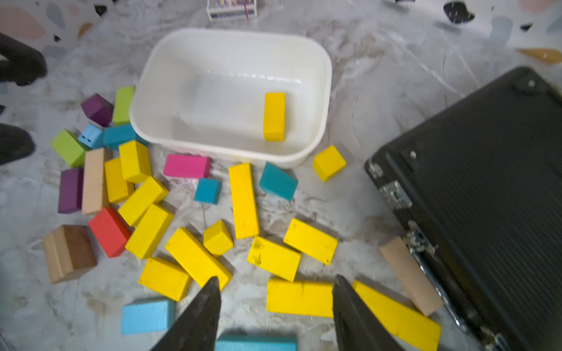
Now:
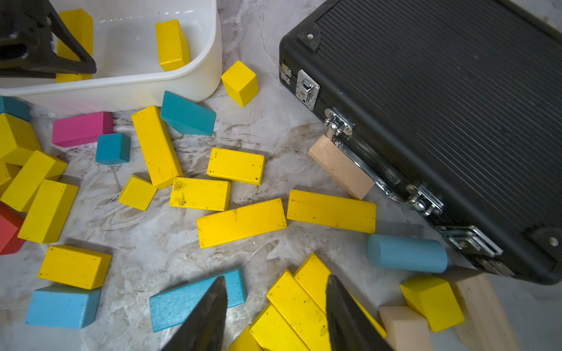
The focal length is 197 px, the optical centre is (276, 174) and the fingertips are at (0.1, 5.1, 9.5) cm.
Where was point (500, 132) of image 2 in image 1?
out of view
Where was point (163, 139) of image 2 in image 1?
[252, 198]
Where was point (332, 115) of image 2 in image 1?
[417, 230]
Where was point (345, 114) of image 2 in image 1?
[433, 237]
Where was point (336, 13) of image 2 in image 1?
[443, 136]
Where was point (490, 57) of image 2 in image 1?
out of view
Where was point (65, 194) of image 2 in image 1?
[165, 222]
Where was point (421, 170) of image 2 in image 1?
[502, 320]
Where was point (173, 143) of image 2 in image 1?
[256, 199]
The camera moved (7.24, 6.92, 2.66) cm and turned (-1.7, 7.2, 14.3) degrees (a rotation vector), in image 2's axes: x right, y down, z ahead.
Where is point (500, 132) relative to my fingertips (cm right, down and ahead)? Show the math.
In image 1: out of view, so can't triangulate
Estimated depth ≈ 17.0 cm
Right of the camera ≈ 19.4 cm
Down from the camera ≈ -3.4 cm
Offset = (right, down, depth) - fingertips = (19.4, -3.4, 17.0) - (0.1, 5.1, 9.5) = (19.3, -8.5, 7.5) cm
If I closed now, would that point be between the fingertips? no
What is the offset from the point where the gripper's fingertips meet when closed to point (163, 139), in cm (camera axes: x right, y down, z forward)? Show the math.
In image 1: (252, 198)
Lens distortion: small
With the camera's turn undone = (252, 198) rotated by (1.7, -7.2, -14.3) degrees = (233, 201)
Shift in x = 233 - 163 = 70 px
Pixels from centre = 233 - 276 = -43 px
Depth = (focal length × move right - pixels from centre × move ahead) / shift = (197 × 7.24 - (-43) × 2.66) / 70 = (1426.28 - (-114.38)) / 70 = 1540.66 / 70 = 22.0 cm
Right of the camera ≈ -12.6 cm
Down from the camera ≈ -3.6 cm
Offset = (right, down, depth) - fingertips = (-12.6, -3.6, 22.0) - (0.1, 5.1, 9.5) = (-12.7, -8.7, 12.5) cm
If I closed now, would that point be between the fingertips? no
